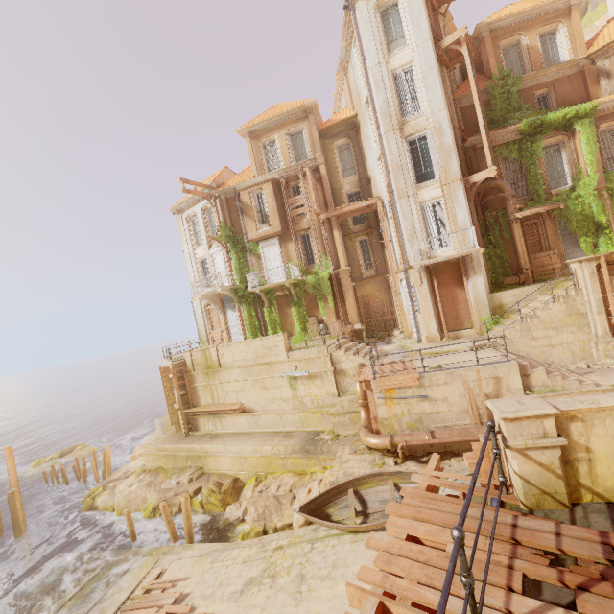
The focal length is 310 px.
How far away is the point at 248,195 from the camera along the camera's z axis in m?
23.6

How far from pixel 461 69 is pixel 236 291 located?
79.5ft

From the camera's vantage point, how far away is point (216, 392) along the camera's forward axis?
20.5 m

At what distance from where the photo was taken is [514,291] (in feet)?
52.6

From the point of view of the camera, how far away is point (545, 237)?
18.0 m

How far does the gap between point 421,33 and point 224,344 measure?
2103 cm

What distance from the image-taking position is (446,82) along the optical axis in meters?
18.6

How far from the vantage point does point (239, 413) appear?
765 inches

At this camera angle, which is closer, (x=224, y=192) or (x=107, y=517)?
(x=107, y=517)

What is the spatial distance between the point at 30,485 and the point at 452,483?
37.6m

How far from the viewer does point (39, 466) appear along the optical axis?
1153 inches

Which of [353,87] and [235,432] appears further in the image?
[353,87]

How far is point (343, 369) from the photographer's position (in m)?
16.9

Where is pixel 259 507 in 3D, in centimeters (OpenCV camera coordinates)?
(-226, 956, 1460)

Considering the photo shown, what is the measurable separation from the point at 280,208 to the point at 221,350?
1143 cm

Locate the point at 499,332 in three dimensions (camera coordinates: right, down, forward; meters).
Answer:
(9.55, 1.26, 15.24)

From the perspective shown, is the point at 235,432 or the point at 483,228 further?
the point at 235,432

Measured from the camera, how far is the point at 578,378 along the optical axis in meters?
11.6

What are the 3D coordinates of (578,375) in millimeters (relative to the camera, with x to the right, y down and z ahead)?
(10472, 2641, 11820)

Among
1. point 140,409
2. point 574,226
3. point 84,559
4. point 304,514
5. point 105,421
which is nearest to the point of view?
point 304,514

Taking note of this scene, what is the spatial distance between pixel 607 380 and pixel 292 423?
46.9ft

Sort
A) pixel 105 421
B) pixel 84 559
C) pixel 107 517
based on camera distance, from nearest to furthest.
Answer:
pixel 84 559 < pixel 107 517 < pixel 105 421

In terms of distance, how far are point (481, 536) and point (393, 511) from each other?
1.01 metres
